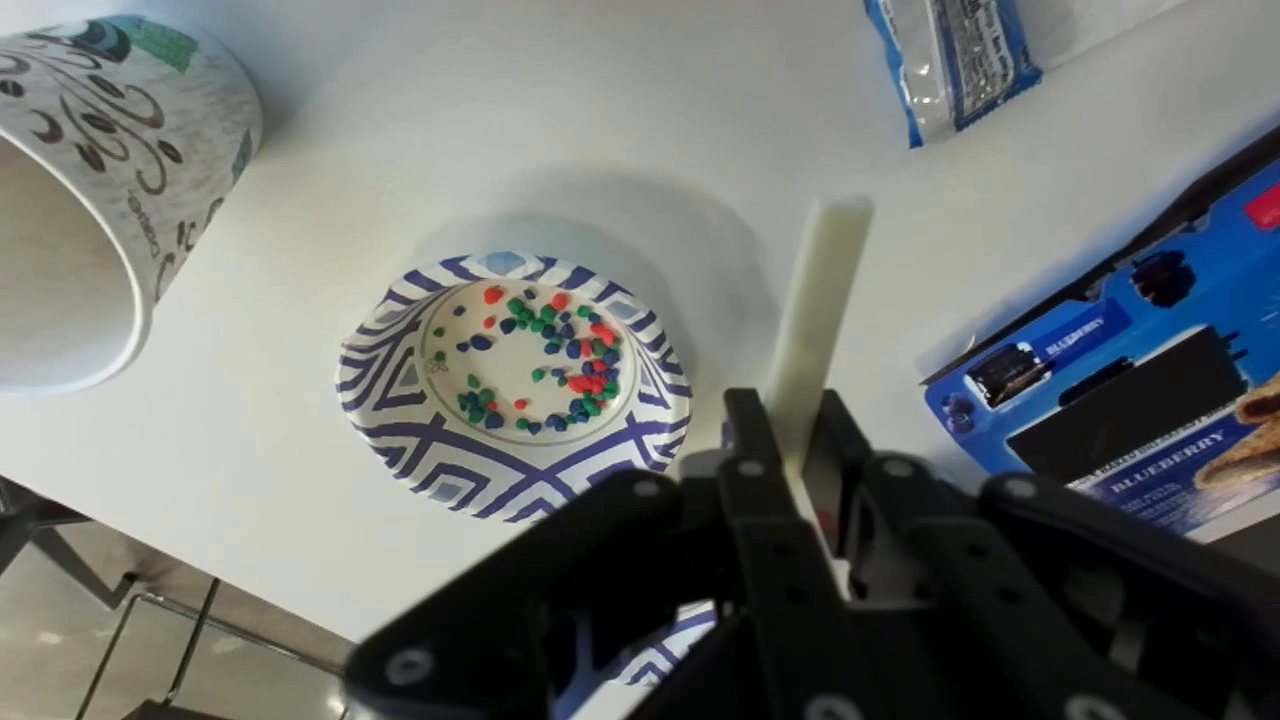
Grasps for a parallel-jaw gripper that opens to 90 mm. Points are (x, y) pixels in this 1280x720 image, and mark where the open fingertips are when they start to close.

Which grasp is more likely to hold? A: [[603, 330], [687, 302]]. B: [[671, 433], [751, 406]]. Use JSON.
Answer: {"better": "A", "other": "slips"}

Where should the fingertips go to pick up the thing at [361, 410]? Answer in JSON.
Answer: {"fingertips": [[513, 358], [703, 393]]}

